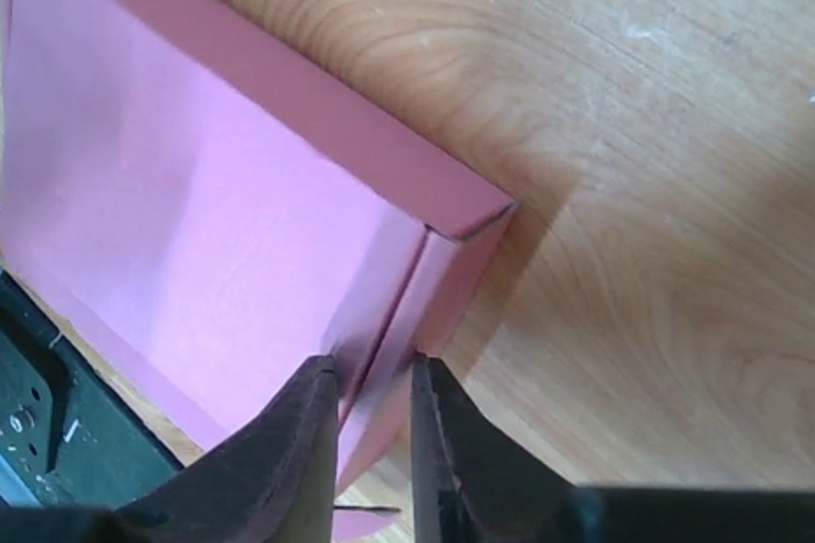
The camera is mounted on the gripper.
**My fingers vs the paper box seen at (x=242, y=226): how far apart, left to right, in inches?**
That's 0.8 inches to the left.

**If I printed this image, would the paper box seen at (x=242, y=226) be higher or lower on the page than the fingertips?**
In the image, the paper box seen at (x=242, y=226) appears higher than the fingertips.

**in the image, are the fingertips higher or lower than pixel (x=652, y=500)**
In the image, the fingertips appear higher than pixel (x=652, y=500).

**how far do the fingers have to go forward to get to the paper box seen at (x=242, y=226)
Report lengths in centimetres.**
Still 2.3 centimetres.

